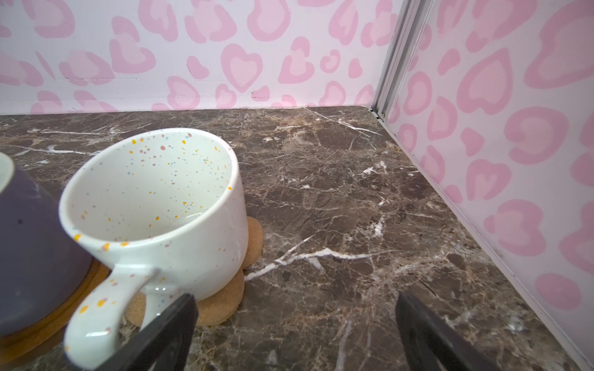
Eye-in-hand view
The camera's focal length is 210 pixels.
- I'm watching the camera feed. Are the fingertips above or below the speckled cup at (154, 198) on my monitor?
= below
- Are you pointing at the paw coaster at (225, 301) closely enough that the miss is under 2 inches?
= no
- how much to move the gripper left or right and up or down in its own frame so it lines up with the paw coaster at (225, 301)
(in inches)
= 2.1 left, 2.5 down
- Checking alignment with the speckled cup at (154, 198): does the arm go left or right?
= left
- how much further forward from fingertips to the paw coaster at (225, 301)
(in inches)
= 1.9
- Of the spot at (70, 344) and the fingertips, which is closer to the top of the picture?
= the fingertips
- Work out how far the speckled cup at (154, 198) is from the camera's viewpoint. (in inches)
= 6.6
